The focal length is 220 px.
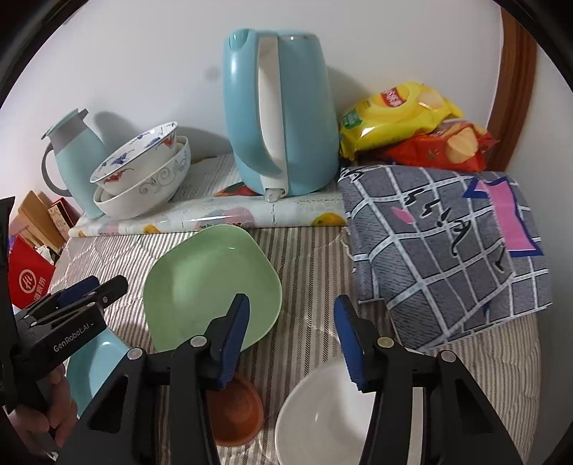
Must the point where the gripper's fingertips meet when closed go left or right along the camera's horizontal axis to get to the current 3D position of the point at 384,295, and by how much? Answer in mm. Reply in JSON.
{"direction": "right", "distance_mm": 71}

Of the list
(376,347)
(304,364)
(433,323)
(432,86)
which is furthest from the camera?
(432,86)

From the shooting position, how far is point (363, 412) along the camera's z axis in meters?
0.13

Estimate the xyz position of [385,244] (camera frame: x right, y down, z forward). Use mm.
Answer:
(73, 0, 160)

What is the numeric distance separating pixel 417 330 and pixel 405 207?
4.49 inches

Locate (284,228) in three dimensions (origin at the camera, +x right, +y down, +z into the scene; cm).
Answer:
(-0.8, -1.9, 26.1)

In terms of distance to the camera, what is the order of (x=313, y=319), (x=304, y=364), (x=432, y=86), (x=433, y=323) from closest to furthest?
(x=433, y=323)
(x=304, y=364)
(x=313, y=319)
(x=432, y=86)

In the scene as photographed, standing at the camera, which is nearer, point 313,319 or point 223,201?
point 313,319

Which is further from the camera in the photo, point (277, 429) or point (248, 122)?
point (248, 122)

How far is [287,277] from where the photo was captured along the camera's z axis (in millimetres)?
224

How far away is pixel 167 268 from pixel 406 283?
0.24 metres

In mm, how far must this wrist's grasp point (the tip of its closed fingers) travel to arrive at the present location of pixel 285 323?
78

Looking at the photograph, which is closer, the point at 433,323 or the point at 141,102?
the point at 433,323

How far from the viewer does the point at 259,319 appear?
200 millimetres

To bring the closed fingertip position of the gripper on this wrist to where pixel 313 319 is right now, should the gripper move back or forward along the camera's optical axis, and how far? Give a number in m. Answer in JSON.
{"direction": "forward", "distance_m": 0.067}

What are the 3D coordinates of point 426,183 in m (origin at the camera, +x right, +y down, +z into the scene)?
(0.134, -0.060, 0.182)

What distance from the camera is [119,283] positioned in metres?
0.15

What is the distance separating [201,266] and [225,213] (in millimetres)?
69

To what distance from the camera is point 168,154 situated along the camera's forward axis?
275mm

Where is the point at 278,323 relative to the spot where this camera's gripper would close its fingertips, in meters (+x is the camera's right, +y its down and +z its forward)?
(-0.013, 0.038, 0.069)

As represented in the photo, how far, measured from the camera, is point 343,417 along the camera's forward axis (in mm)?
128

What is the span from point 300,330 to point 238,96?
0.20 m

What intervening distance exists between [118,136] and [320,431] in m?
0.59

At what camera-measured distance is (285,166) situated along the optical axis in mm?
232

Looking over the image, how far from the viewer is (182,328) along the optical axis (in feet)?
0.67

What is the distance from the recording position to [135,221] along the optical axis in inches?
11.02

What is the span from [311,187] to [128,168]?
9.75 inches
